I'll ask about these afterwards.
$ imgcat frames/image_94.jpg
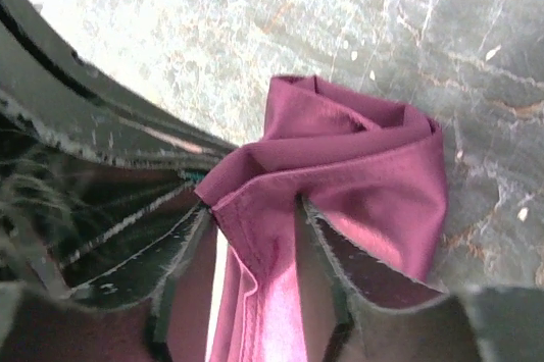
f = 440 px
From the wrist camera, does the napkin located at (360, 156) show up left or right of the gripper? Right.
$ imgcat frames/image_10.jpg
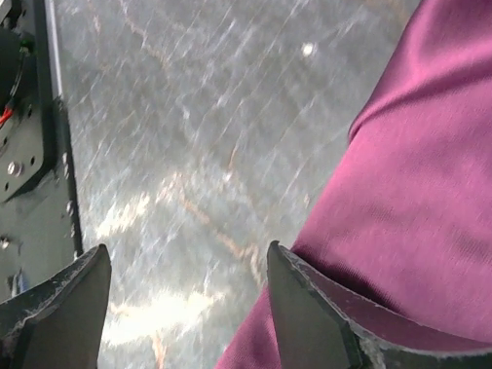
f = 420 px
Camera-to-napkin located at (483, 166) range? Approximately 112 mm.
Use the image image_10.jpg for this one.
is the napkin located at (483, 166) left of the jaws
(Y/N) N.
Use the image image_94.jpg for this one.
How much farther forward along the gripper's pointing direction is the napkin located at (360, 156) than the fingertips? Approximately 8 mm.
